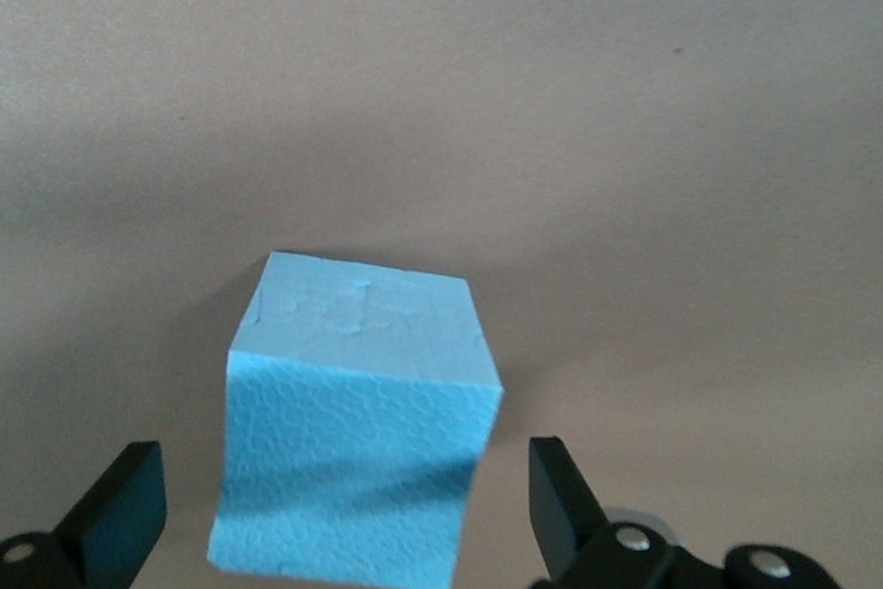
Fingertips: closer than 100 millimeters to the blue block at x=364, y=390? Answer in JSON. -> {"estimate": true}
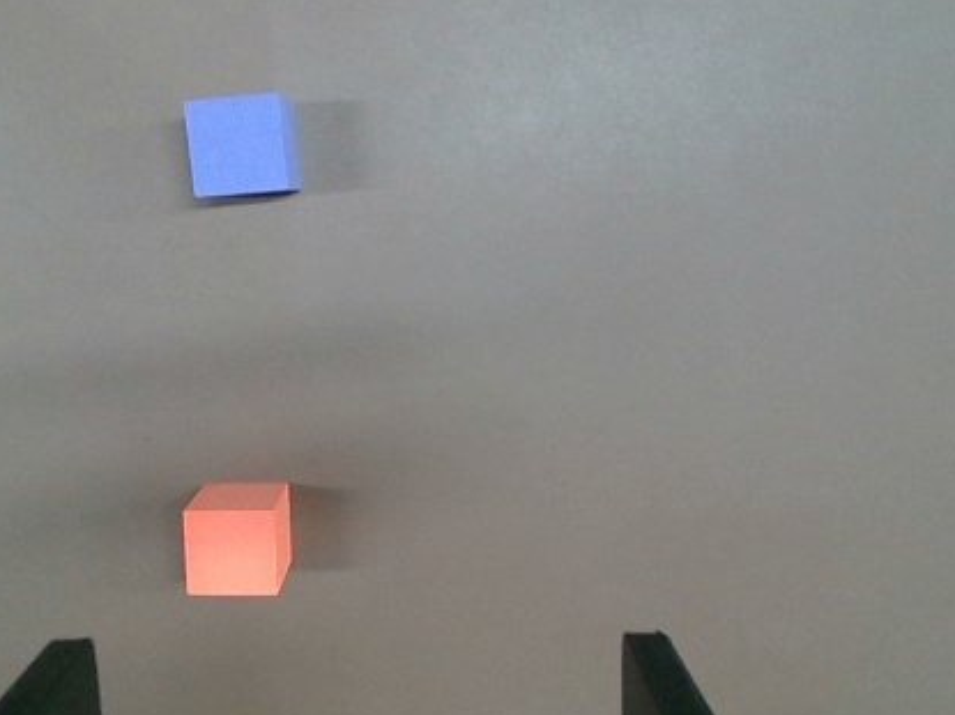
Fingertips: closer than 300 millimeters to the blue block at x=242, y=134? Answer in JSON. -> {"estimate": false}
